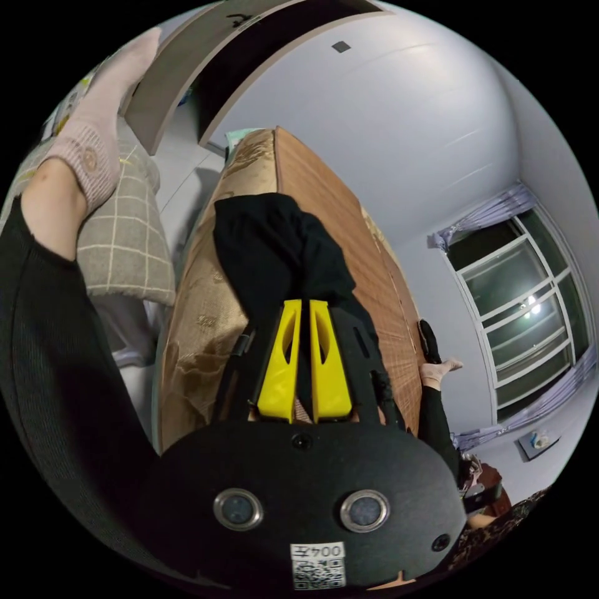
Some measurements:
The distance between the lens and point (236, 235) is 0.9 ft.
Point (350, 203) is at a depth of 3.7 ft.
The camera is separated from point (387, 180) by 5.9 ft.
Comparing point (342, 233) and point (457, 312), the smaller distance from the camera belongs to point (342, 233).
